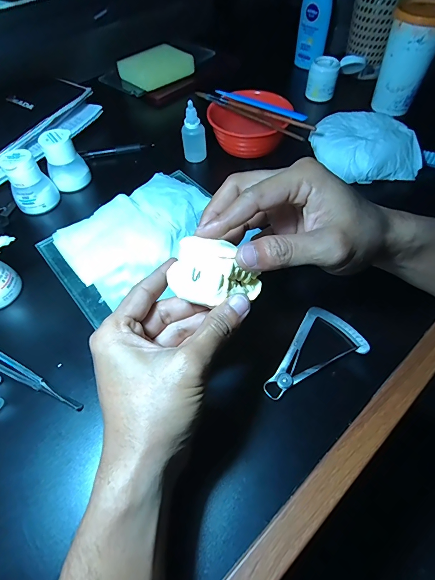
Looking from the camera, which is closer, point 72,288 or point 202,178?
point 72,288

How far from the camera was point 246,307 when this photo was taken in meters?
0.23

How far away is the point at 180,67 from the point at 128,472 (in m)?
0.60

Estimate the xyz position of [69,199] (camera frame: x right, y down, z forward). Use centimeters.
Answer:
(-19.6, -12.0, 45.0)

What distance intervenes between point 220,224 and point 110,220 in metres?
0.19

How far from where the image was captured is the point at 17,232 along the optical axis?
41.1cm

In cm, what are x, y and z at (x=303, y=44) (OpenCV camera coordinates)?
(14.8, -42.4, 58.6)

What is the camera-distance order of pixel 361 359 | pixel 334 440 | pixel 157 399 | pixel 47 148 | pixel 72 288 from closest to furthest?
pixel 157 399, pixel 334 440, pixel 361 359, pixel 72 288, pixel 47 148

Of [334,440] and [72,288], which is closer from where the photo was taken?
[334,440]

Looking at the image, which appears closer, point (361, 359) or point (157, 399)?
point (157, 399)

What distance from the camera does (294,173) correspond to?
9.09 inches

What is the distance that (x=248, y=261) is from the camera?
0.732 feet

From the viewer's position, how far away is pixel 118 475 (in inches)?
7.09

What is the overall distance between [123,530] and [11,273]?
0.27 meters

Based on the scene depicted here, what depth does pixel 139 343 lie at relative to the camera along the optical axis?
220mm

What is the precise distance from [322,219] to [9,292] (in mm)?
300

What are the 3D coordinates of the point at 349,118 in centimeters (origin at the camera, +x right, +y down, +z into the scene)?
(17.7, -23.0, 45.4)

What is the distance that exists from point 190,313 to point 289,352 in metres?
0.10

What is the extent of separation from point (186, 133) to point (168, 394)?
14.25 inches

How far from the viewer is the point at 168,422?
0.19 meters

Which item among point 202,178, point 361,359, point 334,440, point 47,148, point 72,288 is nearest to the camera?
point 334,440

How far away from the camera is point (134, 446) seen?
18.5cm

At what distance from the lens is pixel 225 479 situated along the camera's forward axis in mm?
251
